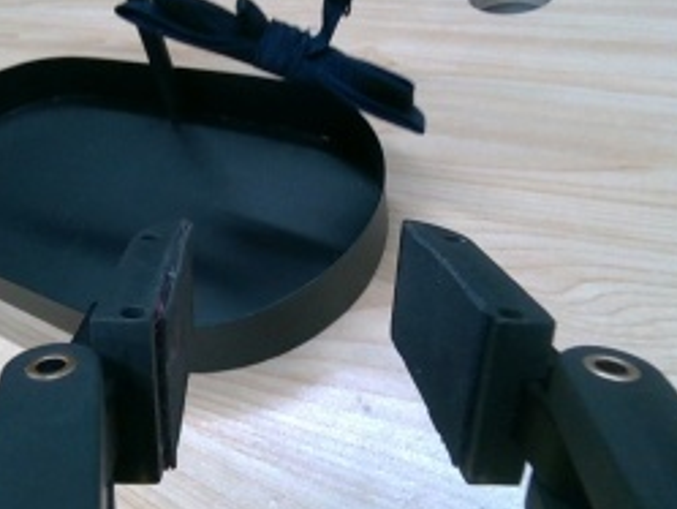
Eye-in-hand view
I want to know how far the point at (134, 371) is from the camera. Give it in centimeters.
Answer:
7.1 centimeters
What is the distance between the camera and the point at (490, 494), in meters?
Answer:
0.186 meters
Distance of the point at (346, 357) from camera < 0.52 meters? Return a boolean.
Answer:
true
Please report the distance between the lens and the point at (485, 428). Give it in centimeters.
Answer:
8.2 centimeters
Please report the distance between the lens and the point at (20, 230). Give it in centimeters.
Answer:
28.6 centimeters
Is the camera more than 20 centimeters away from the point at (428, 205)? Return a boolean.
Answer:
true
